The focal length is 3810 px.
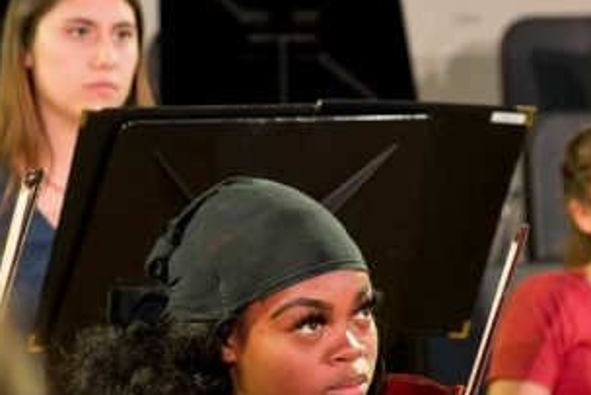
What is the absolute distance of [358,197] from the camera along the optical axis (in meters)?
5.86

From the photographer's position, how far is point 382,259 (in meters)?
5.99

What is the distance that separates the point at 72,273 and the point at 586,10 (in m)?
7.29

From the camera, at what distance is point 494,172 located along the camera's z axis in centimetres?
612

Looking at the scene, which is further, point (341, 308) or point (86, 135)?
point (86, 135)

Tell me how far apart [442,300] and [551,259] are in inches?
167

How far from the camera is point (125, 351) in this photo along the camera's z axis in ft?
15.6

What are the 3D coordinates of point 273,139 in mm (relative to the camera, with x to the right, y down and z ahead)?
(-34, -88, 5752)

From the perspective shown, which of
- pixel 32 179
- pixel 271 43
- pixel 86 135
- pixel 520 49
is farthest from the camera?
pixel 520 49

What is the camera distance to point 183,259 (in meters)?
4.69

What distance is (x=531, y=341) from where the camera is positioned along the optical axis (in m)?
8.05

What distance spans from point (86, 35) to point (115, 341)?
2729mm

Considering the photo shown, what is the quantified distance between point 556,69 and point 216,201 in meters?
7.02

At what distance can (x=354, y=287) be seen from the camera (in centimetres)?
462

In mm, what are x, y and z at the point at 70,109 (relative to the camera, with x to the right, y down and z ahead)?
(-433, -169, 7385)

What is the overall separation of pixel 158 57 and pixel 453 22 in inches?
88.2

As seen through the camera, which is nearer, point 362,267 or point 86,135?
point 362,267

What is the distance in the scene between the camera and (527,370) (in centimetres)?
803

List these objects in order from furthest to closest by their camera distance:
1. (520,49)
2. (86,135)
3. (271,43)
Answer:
(520,49)
(271,43)
(86,135)

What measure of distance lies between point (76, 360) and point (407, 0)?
7.66m

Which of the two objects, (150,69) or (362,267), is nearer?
(362,267)

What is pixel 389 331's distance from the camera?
19.2 ft

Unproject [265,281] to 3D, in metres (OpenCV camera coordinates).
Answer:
(-0.04, 0.10, 4.54)
